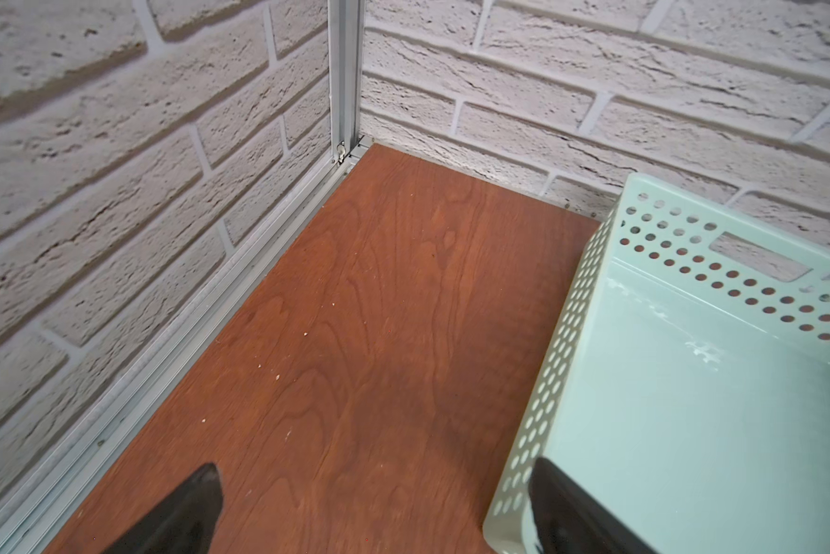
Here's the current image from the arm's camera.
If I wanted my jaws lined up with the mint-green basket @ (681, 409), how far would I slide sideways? Best guess: 10in to the right.
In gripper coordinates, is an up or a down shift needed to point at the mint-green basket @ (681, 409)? Move the gripper down.
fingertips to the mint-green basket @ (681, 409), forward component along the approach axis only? Roughly 5in.
